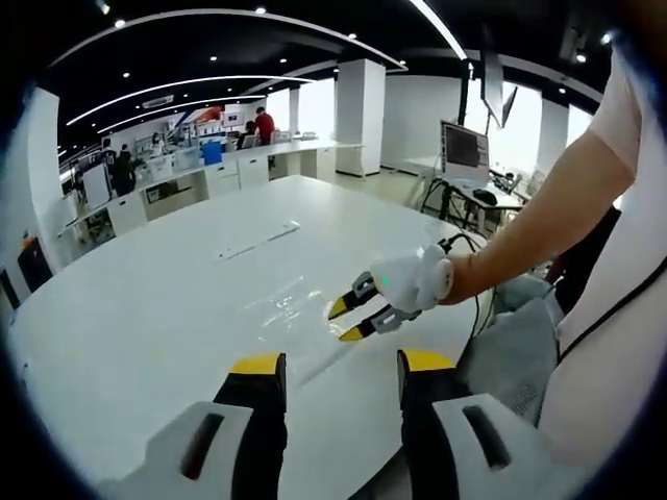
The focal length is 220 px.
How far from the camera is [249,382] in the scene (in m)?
0.07

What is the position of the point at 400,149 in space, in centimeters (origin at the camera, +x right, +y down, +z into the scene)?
(138.6, -227.7, 450.2)

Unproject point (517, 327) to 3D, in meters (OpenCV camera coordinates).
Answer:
(0.283, 0.123, 0.250)

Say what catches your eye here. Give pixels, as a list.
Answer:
- white table (134,311)

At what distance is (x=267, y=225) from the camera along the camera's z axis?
71.9cm

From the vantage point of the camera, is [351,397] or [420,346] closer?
[351,397]

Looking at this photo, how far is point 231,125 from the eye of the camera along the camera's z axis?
445.3 cm

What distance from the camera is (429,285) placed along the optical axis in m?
0.19

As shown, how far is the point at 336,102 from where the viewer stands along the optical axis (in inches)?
174.14

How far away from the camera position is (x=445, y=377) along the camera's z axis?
0.231 ft

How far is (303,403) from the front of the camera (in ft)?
0.84

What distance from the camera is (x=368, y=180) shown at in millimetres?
4122

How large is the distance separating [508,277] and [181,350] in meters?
0.53

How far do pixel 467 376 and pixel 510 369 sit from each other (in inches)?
3.23

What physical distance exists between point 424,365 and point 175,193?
5.49 m

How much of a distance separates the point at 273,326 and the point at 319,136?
18.072 feet

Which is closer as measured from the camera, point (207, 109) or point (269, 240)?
point (269, 240)

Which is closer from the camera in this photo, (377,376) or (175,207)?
(377,376)
